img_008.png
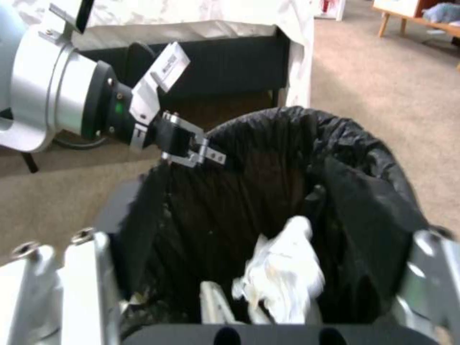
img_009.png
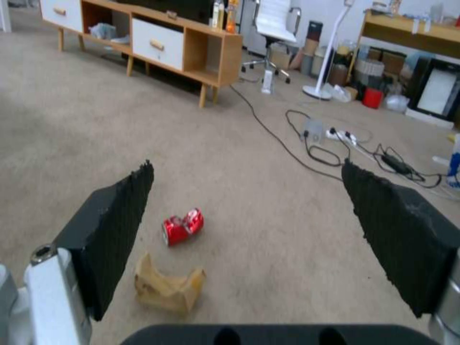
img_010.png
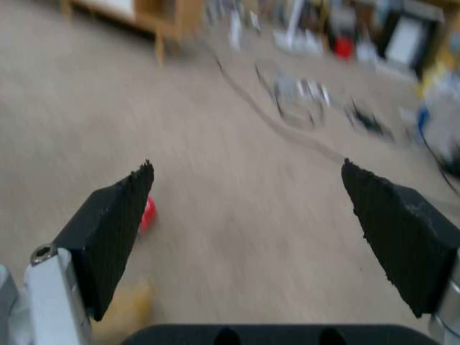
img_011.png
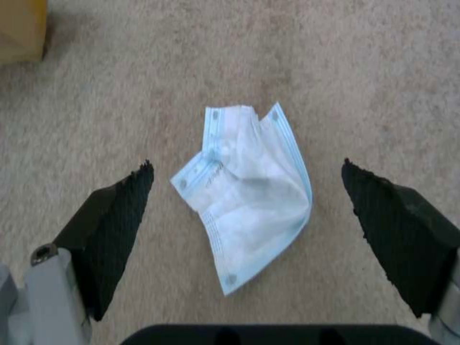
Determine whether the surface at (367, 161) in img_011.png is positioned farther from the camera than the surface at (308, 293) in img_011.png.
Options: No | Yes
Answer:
Yes
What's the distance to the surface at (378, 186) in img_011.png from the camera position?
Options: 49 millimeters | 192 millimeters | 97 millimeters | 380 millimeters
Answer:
97 millimeters
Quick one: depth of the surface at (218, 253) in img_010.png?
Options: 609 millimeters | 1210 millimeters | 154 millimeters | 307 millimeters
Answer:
609 millimeters
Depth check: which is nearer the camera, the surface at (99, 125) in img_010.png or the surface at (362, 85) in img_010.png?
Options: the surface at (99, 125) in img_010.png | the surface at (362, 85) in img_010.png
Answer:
the surface at (99, 125) in img_010.png
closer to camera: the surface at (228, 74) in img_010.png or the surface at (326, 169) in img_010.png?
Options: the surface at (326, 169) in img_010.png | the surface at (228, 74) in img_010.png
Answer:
the surface at (326, 169) in img_010.png
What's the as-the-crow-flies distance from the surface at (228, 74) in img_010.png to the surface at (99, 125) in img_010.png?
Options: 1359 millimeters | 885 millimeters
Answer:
885 millimeters
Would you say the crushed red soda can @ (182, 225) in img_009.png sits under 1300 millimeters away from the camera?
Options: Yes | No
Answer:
Yes
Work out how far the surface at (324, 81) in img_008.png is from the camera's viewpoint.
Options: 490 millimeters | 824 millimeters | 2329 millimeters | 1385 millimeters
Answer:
1385 millimeters
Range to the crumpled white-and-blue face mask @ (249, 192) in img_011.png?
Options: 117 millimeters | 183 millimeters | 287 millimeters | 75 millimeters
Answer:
183 millimeters
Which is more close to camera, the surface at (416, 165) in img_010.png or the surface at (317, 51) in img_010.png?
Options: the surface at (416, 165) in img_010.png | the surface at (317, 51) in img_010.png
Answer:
the surface at (416, 165) in img_010.png
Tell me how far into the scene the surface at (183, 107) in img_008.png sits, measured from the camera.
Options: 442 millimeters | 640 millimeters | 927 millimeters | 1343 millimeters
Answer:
927 millimeters
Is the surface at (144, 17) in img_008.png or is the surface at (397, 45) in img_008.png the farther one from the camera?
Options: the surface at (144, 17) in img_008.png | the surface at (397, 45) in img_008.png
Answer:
the surface at (397, 45) in img_008.png
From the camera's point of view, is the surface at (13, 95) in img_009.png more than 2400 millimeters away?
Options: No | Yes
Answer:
No
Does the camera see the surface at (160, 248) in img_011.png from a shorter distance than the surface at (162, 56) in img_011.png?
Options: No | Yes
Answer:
Yes
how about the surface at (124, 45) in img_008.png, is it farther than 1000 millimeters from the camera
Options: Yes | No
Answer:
No
